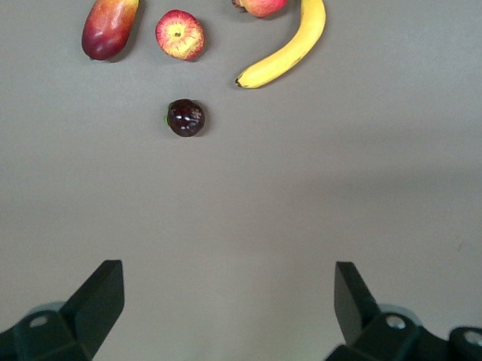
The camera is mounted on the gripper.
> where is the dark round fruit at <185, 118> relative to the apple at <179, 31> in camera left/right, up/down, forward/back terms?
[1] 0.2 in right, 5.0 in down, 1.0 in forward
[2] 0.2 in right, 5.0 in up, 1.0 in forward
1
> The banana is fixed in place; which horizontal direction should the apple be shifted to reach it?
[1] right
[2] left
1
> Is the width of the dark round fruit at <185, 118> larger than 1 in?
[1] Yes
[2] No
1
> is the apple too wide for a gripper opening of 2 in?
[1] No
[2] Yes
2
